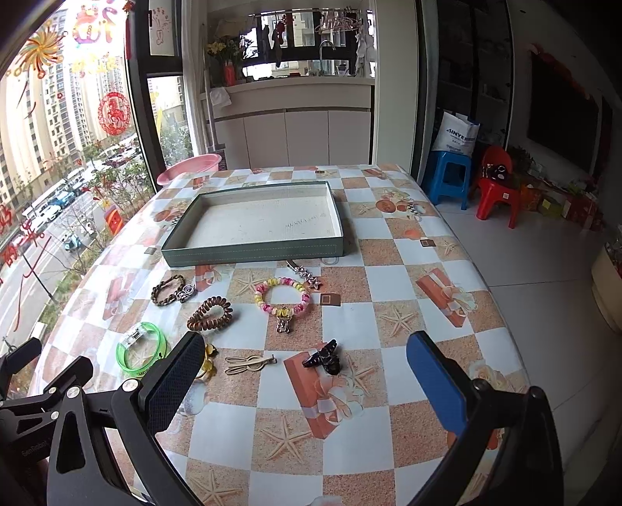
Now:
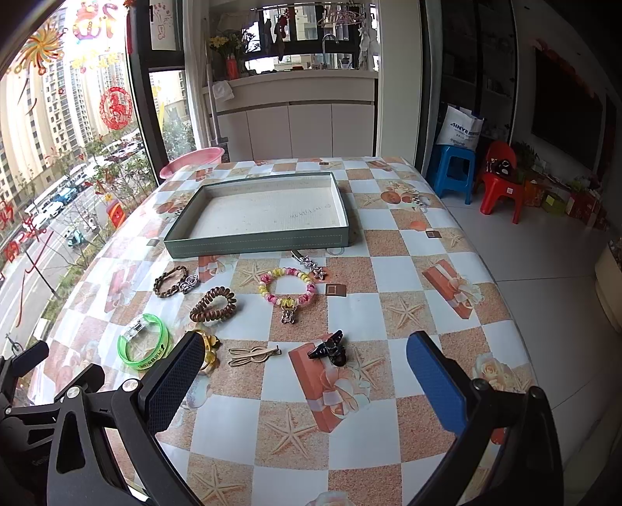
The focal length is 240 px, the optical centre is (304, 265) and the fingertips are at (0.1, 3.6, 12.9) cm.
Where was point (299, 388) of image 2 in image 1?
[294, 396]
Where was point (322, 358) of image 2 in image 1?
[317, 366]
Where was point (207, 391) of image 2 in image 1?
[204, 398]
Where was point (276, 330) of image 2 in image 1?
[271, 339]
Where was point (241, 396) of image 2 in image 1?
[237, 403]
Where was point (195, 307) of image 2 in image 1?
[192, 316]
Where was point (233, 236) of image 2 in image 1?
[229, 246]
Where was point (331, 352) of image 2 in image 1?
[325, 360]
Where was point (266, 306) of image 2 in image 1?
[262, 315]
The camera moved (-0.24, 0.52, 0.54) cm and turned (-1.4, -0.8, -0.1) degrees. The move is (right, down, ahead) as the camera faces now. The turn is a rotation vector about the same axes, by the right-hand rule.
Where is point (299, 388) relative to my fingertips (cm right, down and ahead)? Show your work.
Same point in image 1: (294, 396)
Lens distortion: too large to triangulate
Depth by eye ≈ 20.6 cm
Right of the camera ≈ -0.5 cm
Down from the camera ≈ 11.6 cm
From the fingertips = (right, down, depth) - fingertips = (-0.5, 11.6, 20.6) - (0.1, 3.6, 12.9) = (-0.6, 8.0, 7.7) cm
Between the fingers? no
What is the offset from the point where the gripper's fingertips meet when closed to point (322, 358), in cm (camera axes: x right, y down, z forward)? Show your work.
Same point in image 1: (317, 366)
Lens distortion: small
Without the rotation = (317, 366) rotated by (1.4, 0.8, 0.1) degrees = (320, 359)
Shift in x = 320 - 322 = -2 px, too small to triangulate
Depth by eye ≈ 22.9 cm
Right of the camera ≈ 1.8 cm
Down from the camera ≈ 9.3 cm
From the fingertips = (right, down, depth) - fingertips = (1.8, 9.3, 22.9) - (0.1, 3.6, 12.9) = (1.7, 5.7, 10.0) cm
Between the fingers? no
